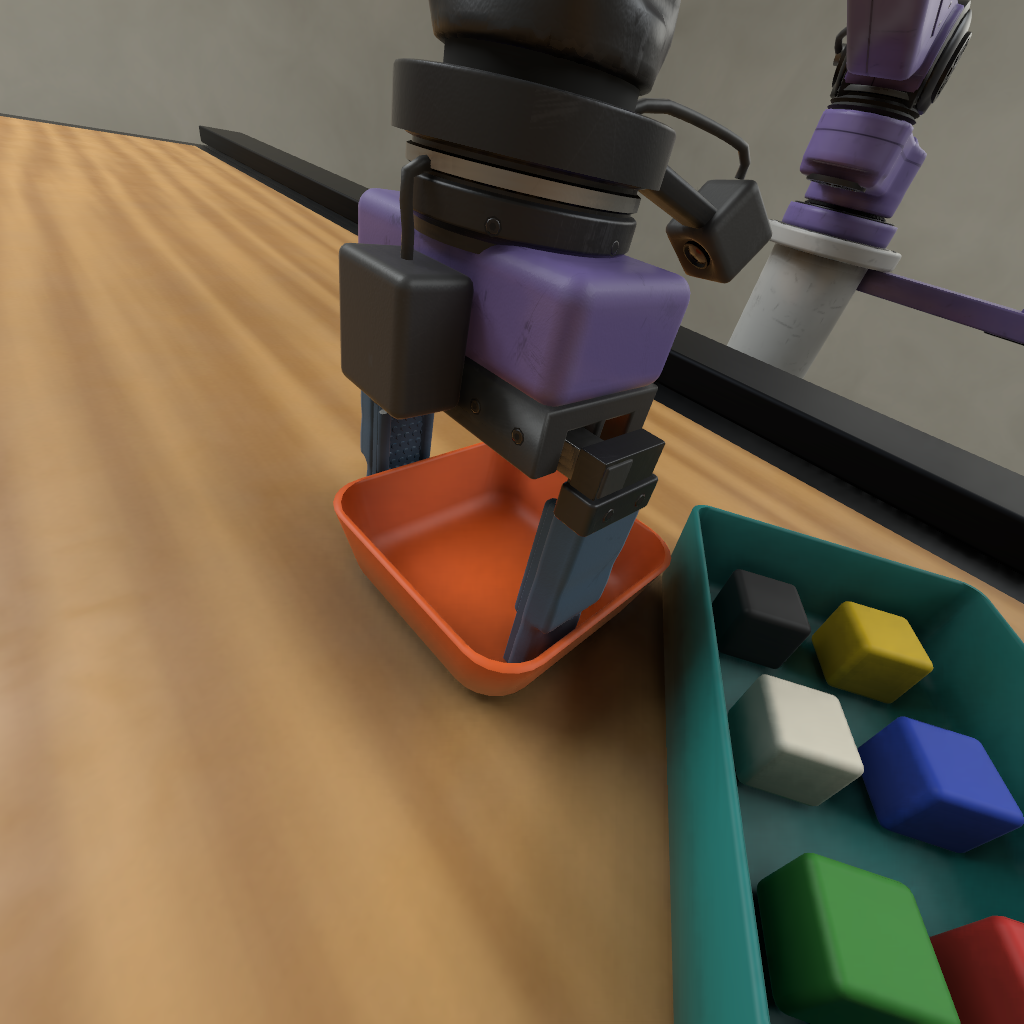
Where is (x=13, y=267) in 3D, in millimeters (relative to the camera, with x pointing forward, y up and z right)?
(383, 195, -397)

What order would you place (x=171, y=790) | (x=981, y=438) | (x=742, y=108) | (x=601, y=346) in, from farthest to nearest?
(x=742, y=108)
(x=981, y=438)
(x=171, y=790)
(x=601, y=346)

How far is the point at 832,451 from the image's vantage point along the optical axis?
377 millimetres

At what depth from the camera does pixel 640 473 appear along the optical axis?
136 millimetres

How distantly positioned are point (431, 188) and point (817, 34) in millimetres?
3377

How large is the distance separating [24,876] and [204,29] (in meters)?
3.061

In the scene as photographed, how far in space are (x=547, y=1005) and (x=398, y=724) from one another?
8.0 centimetres

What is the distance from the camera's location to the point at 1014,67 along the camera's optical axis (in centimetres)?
187.3

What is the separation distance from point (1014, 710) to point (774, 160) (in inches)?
127.79

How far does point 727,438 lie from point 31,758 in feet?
1.422

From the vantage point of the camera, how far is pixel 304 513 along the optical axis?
0.751 ft

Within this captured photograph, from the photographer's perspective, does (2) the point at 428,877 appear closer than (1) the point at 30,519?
Yes

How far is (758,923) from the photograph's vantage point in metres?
0.133

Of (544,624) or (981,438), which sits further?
(981,438)

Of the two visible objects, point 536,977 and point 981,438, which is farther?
point 981,438

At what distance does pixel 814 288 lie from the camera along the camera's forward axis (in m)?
0.594

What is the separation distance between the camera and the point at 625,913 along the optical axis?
13.1 centimetres

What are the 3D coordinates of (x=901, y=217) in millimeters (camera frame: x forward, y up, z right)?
(2229, 1364, 1804)

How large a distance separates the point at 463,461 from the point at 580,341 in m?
0.138

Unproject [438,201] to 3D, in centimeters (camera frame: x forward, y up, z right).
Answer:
(11.0, 7.1, -1.7)

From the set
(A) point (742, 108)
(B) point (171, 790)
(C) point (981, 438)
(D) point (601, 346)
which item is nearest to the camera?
(D) point (601, 346)

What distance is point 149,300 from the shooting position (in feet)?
1.263

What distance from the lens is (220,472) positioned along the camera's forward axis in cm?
24.0
